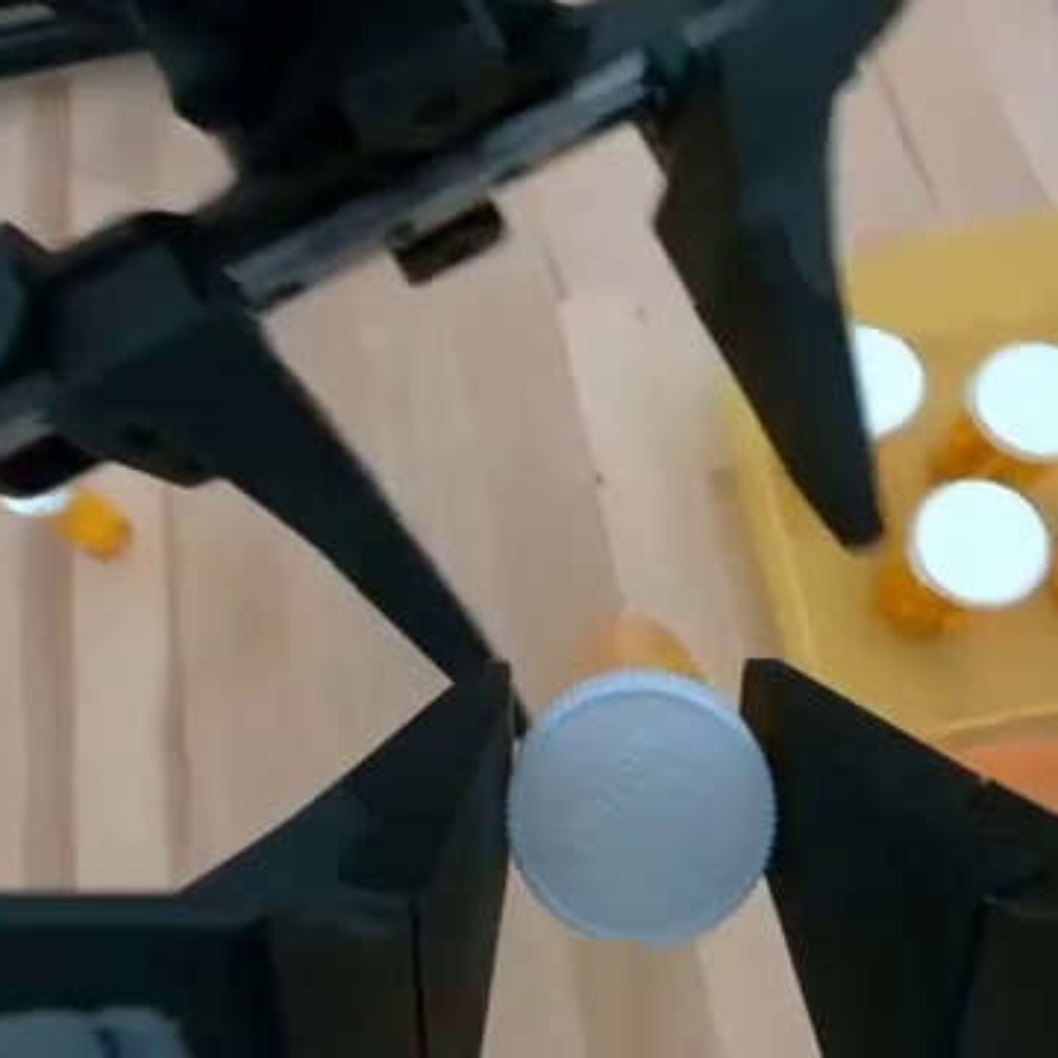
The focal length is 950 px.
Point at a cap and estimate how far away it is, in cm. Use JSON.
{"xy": [639, 797], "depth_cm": 8.8}
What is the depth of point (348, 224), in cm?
14.7
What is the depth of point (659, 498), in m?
0.407
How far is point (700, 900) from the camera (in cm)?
8.9
